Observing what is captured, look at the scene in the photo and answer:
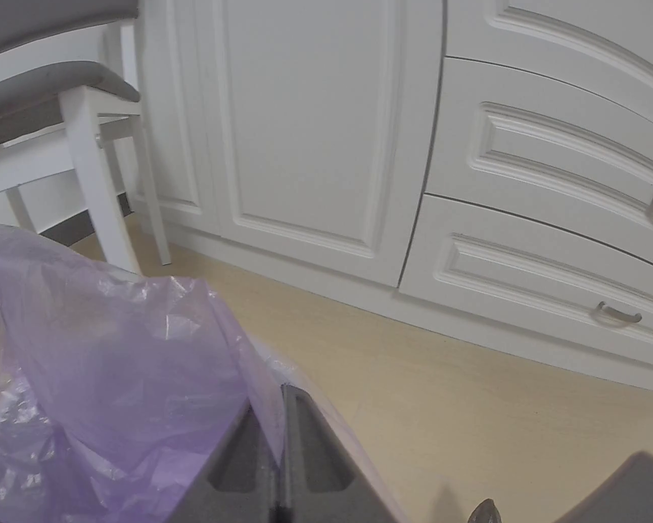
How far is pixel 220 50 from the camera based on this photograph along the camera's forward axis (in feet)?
1.123

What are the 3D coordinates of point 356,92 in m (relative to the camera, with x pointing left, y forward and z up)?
(-0.049, 0.328, 0.231)

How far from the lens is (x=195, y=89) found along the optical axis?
39.6cm

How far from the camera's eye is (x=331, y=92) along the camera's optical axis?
13.30 inches

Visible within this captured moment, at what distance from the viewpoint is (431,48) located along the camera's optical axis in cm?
26.6

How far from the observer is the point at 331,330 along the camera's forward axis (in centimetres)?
49.4

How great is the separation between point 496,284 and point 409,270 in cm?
14.4

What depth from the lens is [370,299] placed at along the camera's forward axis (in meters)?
0.518

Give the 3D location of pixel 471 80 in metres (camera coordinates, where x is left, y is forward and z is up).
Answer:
(-0.188, 0.269, 0.215)

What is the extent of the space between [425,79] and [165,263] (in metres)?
0.681

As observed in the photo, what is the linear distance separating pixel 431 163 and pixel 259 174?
0.291 m

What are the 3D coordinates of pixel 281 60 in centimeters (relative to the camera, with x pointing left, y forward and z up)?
(5.6, 33.1, 30.2)

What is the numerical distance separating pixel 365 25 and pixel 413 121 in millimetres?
143

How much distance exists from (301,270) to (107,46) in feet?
2.466

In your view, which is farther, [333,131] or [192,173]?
[192,173]

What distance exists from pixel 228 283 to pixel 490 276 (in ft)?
1.705

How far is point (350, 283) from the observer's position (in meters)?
0.516

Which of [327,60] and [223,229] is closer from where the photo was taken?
[327,60]

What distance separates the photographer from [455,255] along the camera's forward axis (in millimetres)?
400

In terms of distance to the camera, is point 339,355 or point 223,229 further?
point 223,229

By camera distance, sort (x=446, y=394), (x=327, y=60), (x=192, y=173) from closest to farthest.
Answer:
(x=327, y=60), (x=446, y=394), (x=192, y=173)

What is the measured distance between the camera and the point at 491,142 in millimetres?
301

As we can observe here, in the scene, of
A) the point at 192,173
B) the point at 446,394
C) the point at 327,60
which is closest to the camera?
the point at 327,60
